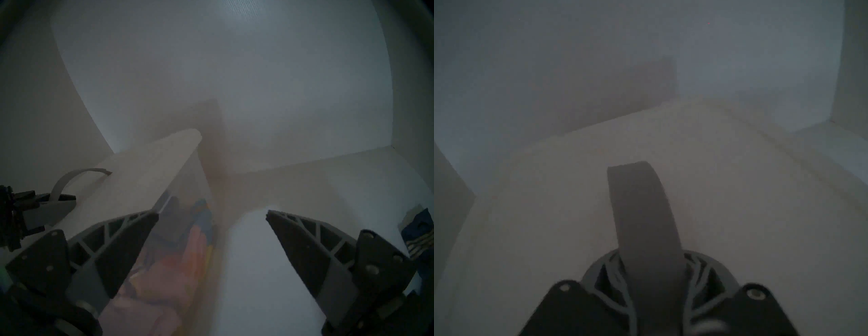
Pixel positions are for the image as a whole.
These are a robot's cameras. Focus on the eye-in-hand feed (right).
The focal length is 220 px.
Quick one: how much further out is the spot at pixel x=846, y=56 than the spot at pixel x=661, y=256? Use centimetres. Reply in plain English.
The spot at pixel x=846, y=56 sits deeper in the scene than the spot at pixel x=661, y=256, by 37.9 cm.

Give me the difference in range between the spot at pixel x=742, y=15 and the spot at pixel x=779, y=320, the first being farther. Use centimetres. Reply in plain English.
Taking the spot at pixel x=779, y=320 as the reference, the spot at pixel x=742, y=15 is farther away by 34.3 cm.

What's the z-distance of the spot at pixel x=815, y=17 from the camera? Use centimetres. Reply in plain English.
The range from the camera to the spot at pixel x=815, y=17 is 43.0 cm.

